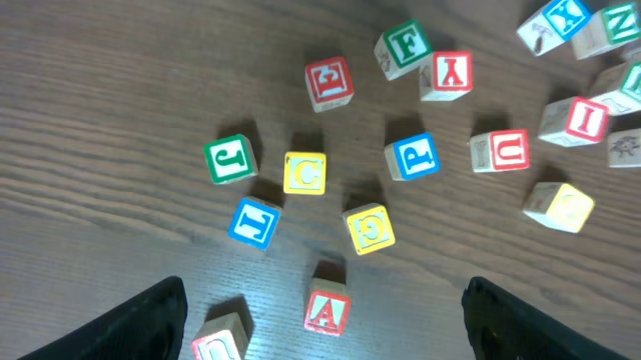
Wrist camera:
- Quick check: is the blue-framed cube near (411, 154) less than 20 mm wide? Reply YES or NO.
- NO.
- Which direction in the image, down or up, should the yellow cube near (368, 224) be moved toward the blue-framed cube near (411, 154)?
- Up.
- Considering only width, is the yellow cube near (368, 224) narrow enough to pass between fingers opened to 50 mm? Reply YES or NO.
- YES.
